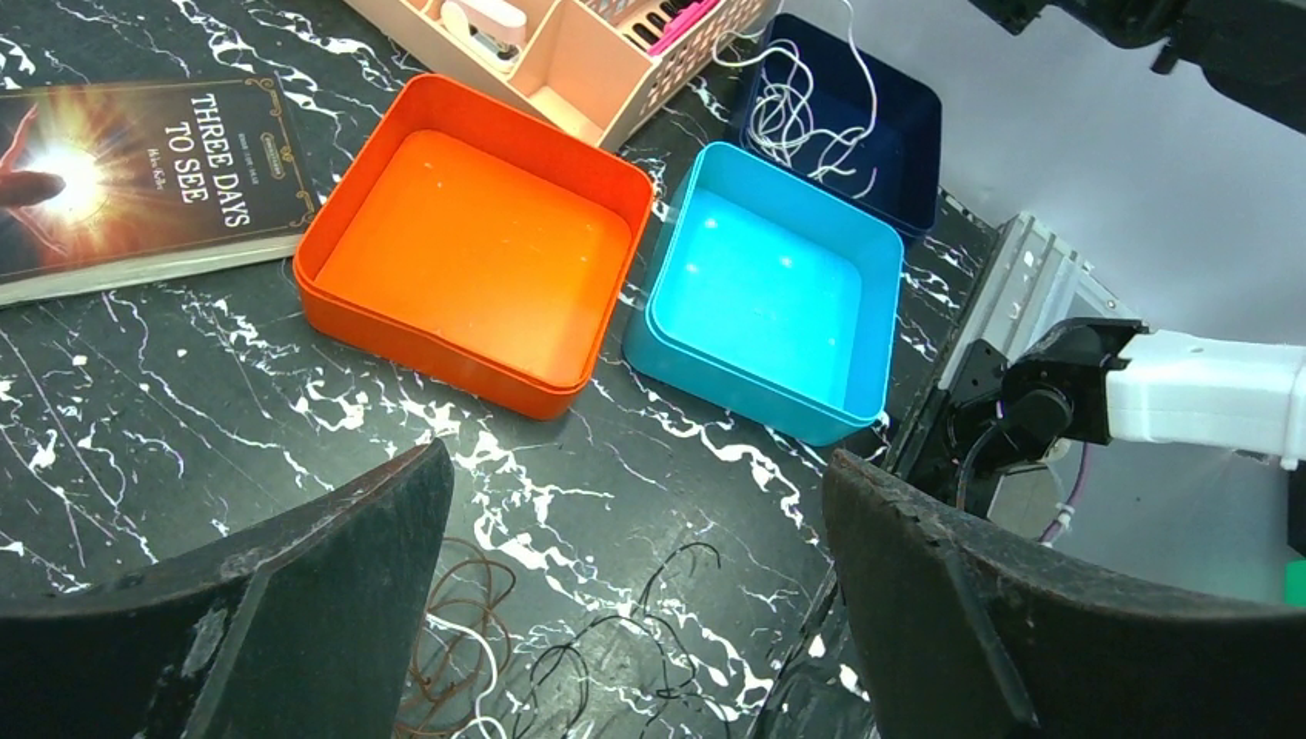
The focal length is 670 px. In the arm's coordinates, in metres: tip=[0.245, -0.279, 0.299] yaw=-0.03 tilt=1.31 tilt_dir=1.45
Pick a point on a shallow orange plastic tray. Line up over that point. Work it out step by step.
Shallow orange plastic tray: pixel (464, 254)
Spot straight below the gripper: (474, 588)
Error right in the image ≈ -0.031 m
Error up in the image ≈ 0.223 m
Image right, in the arm's axes = (cos(yaw), sin(yaw)) = (cos(-0.03), sin(-0.03)) = (1.000, -0.030)
Image up, in the arm's axes = (-sin(yaw), cos(yaw)) = (0.030, 1.000)
Move = error right * image right + error up * image up = -0.031 * (1.000, -0.030) + 0.223 * (0.030, 1.000) = (-0.024, 0.224) m
Goal = tip + move = (0.245, -0.279) + (-0.024, 0.224) = (0.221, -0.055) m
Length of the move = sqrt((-0.024)^2 + 0.224^2) = 0.225 m
Lined up to begin with (within 0.02 m)? 0.225 >= 0.02, so no
